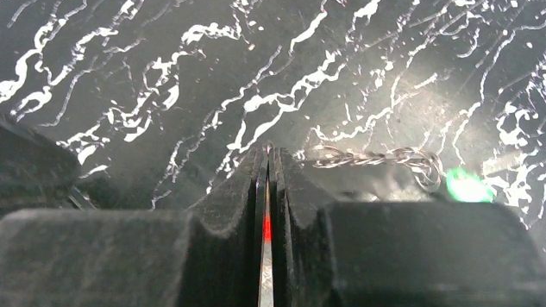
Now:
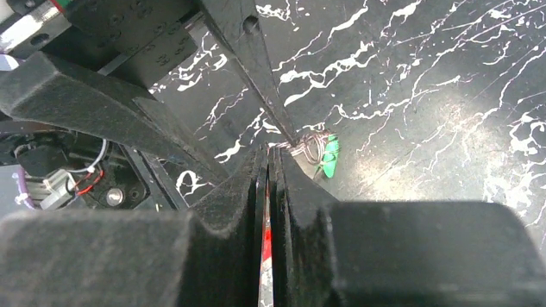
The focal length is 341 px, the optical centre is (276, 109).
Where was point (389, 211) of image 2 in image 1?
on the gripper
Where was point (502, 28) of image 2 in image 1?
[469, 15]
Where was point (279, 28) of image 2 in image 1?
[232, 48]
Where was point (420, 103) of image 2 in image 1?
[402, 111]
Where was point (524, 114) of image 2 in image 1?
[507, 104]
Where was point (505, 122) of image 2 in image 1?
[490, 116]
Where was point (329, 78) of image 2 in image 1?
[299, 99]
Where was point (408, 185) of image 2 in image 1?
hidden
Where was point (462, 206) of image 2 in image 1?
on the gripper
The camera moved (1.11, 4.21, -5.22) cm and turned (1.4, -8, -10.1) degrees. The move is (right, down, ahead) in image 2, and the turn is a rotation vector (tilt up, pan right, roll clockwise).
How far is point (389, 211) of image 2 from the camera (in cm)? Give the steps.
In image 1: it moves with the camera, so can't triangulate
Depth ≈ 3.4 cm
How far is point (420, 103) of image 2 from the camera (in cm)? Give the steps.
In image 1: (402, 111)
Lens distortion: small
Corrected for the turn = (402, 111) rotated by (-1.4, 8, 10.1) degrees = (456, 148)
Disparity in y = 148 − 103 = 45 px
Pixels from centre = 148 − 109 = 39 px
Depth = (focal length × move down − pixels from centre × move ahead) / disparity = (341 × 4.21 − 39 × (-5.22)) / 45 = (1435.61 − (-203.58)) / 45 = 1639.19 / 45 = 36.4 cm
